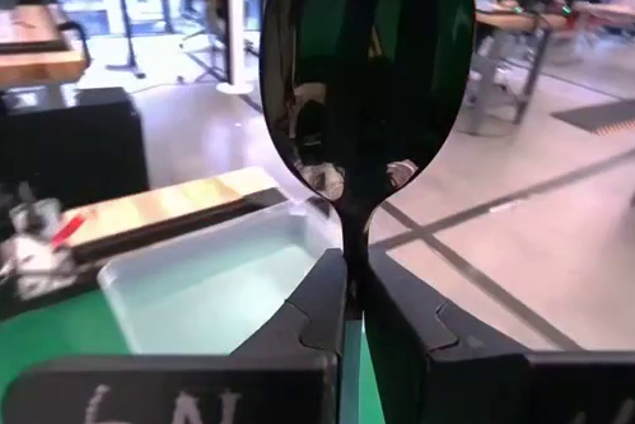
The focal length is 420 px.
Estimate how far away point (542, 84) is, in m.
4.27
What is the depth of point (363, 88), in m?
0.09
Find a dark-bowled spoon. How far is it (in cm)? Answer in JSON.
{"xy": [365, 49], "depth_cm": 8.3}
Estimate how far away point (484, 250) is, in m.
1.92
